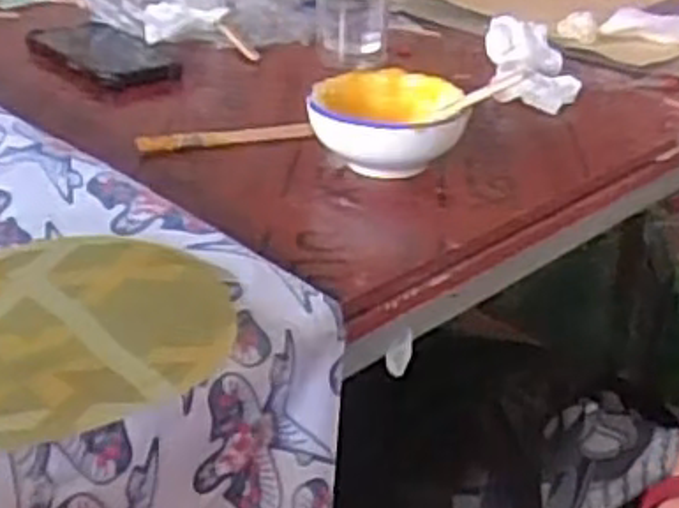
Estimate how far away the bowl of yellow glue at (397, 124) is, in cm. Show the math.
Edge pixels: (307, 117), (470, 117)
Real size ≈ 11.3 cm
Size in pixels = 470 - 307 = 163 px
Focal length ≈ 1010 px
Distance = focal length × real size / size in pixels = 1010 × 11.3 / 163 = 70.0 cm
